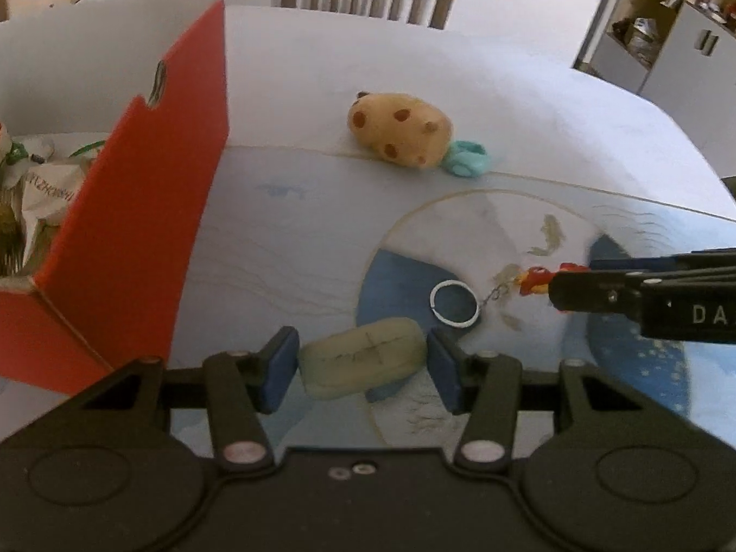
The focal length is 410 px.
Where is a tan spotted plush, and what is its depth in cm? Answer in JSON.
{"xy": [401, 129], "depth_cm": 26.0}
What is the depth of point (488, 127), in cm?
35.1
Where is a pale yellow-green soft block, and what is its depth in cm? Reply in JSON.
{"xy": [363, 354], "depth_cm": 14.3}
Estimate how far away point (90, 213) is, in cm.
10.0
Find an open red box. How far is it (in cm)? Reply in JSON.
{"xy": [146, 219], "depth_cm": 14.5}
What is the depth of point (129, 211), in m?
0.128
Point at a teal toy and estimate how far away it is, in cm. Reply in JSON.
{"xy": [469, 158], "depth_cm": 28.3}
